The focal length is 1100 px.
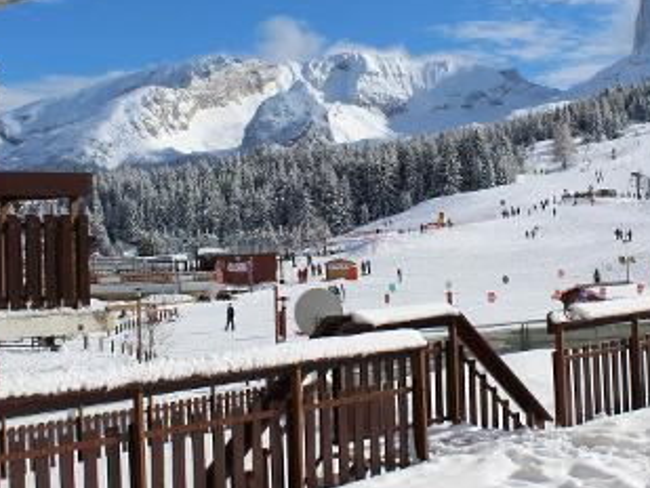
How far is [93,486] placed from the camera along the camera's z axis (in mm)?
7440

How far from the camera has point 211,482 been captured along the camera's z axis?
898cm

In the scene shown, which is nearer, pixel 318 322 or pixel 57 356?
pixel 318 322

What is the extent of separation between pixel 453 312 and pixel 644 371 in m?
2.98

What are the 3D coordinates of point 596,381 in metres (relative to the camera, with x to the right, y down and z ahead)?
(2.99, 1.52, 12.10)

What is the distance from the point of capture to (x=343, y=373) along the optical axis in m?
9.45

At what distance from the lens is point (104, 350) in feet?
154

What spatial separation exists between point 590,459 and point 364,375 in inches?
80.5

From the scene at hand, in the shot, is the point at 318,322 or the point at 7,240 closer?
the point at 7,240

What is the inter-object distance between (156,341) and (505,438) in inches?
1463

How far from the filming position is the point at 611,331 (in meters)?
31.7

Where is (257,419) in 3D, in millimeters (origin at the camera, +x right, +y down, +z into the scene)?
(-491, 1298, 8377)

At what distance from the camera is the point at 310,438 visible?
887cm

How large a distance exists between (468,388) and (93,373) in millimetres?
6652

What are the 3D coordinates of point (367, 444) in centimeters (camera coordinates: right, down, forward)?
(37, 174, 972)

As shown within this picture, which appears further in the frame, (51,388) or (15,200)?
(15,200)

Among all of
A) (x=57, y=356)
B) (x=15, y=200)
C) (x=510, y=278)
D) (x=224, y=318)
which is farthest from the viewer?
(x=510, y=278)

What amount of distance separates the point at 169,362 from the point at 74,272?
1.31 metres

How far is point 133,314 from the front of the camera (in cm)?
5826

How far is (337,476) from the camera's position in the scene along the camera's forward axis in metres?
9.16

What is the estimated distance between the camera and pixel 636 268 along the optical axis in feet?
225

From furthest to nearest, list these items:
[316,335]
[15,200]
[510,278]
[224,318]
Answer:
[510,278]
[224,318]
[316,335]
[15,200]

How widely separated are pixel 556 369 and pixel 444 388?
1.31 m
